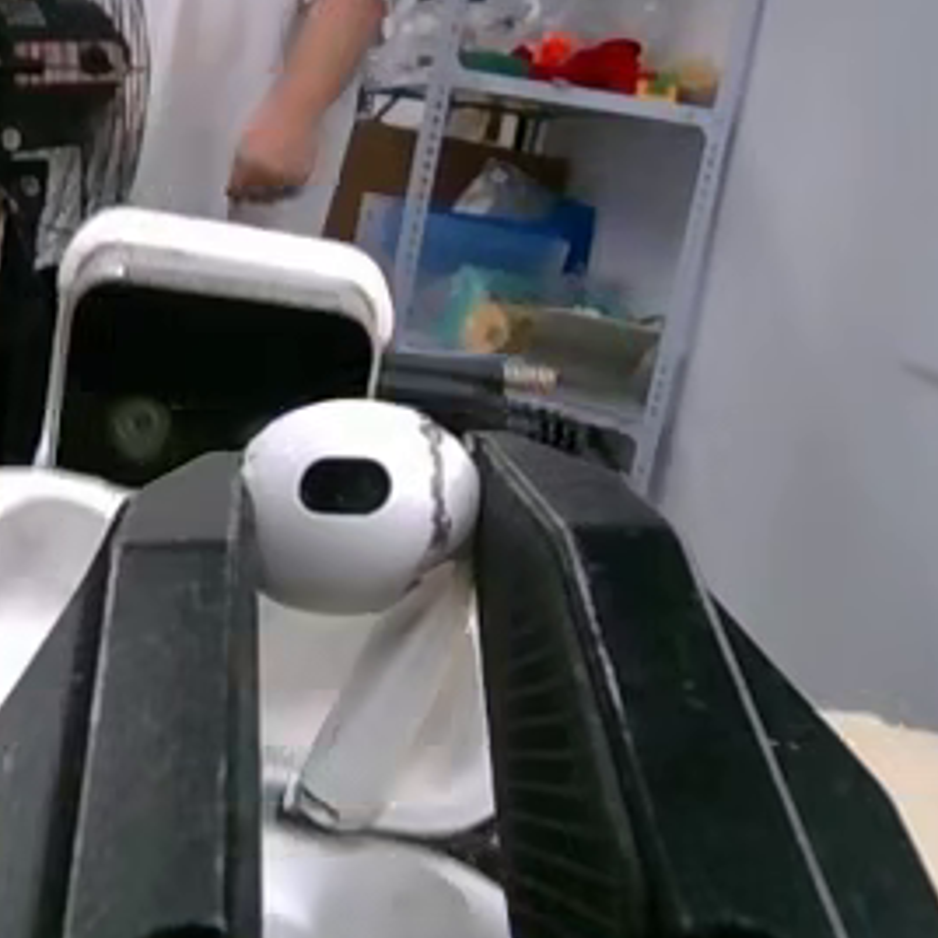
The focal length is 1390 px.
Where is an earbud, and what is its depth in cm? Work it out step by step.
Location: (355, 505)
Edge pixels: (360, 400), (360, 610)
Size in pixels = 610 - 400 = 210 px
True size: about 1.6 cm
Depth = focal length * true size / size in pixels = 1390 * 1.6 / 210 = 10.6 cm
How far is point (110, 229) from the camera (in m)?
0.181
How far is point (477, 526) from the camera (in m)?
0.097
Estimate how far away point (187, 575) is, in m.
0.077
